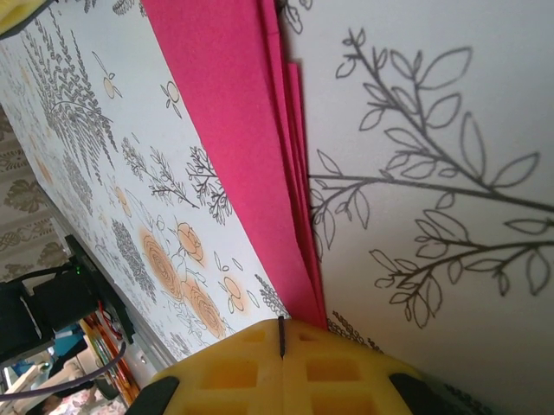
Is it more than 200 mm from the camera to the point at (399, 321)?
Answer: No.
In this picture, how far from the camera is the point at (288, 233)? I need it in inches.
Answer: The depth is 2.9 in.
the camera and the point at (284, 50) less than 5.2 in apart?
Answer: Yes.
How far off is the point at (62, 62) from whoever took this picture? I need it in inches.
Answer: About 6.3 in from the camera.
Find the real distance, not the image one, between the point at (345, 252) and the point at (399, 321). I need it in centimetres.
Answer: Somewhere around 1.6 cm.
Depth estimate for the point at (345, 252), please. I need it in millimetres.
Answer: It's 65 mm away.
